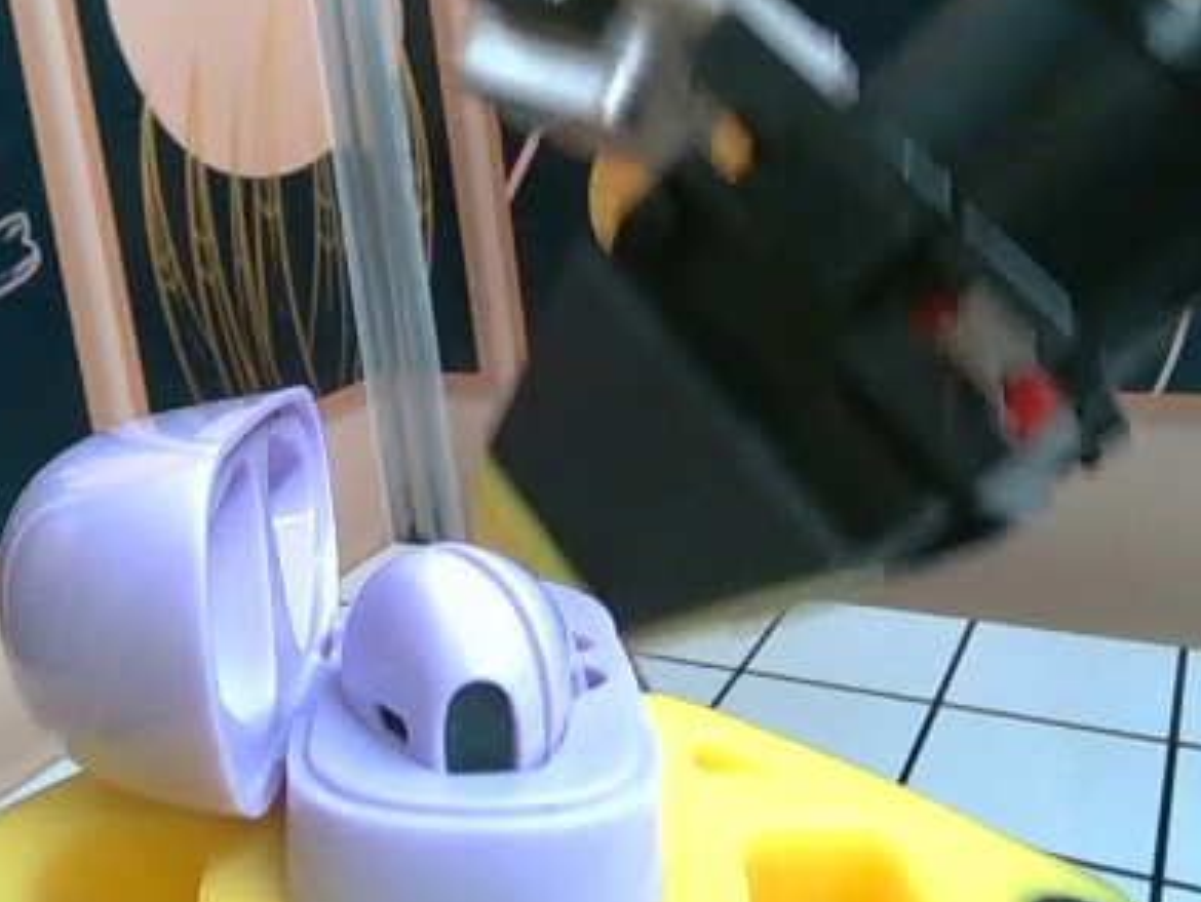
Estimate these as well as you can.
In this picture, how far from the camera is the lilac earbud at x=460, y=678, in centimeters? 5.9cm
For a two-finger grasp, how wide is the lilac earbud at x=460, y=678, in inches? 0.5in
